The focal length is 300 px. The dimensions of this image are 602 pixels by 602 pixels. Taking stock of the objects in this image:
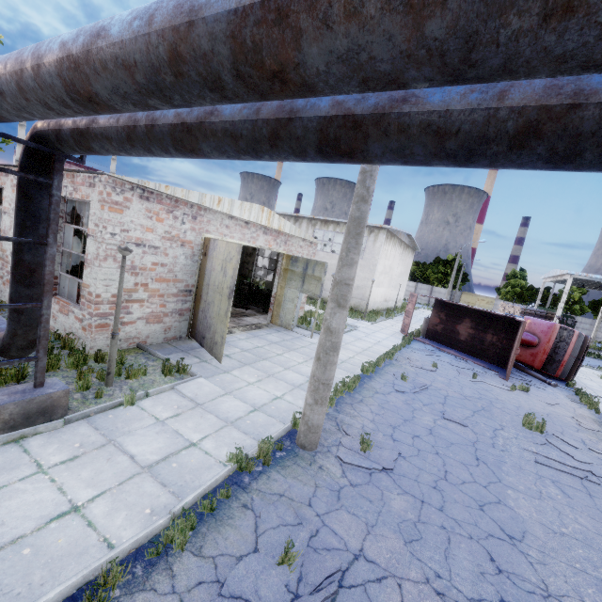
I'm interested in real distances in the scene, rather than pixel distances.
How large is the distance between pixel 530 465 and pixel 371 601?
6.34 m

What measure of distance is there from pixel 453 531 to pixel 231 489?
149 inches

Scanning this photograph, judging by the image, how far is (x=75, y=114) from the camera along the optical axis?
9.32ft

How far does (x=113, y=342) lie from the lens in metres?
7.04

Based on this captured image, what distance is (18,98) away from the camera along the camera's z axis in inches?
115

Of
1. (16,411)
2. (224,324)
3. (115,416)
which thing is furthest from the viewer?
(224,324)

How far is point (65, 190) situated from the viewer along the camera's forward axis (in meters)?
9.06

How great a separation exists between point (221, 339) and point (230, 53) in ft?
28.8

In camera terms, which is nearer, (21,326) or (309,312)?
(21,326)

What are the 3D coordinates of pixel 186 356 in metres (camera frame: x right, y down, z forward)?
(-3.76, 1.84, 9.91)

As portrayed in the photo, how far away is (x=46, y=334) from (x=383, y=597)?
670 centimetres

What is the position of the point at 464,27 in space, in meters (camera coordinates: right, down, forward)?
(0.60, -1.00, 1.10)

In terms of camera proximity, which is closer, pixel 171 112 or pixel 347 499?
pixel 171 112

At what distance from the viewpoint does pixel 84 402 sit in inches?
254

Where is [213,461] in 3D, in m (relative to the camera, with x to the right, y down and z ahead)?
(-1.59, 2.93, 5.50)

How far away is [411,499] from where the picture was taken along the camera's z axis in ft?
18.4

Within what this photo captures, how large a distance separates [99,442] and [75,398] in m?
1.74

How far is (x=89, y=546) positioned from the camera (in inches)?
145

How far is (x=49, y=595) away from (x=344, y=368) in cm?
997

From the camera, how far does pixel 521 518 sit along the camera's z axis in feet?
18.6

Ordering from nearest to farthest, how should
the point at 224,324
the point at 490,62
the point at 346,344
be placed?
the point at 490,62, the point at 224,324, the point at 346,344

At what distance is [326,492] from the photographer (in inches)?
210
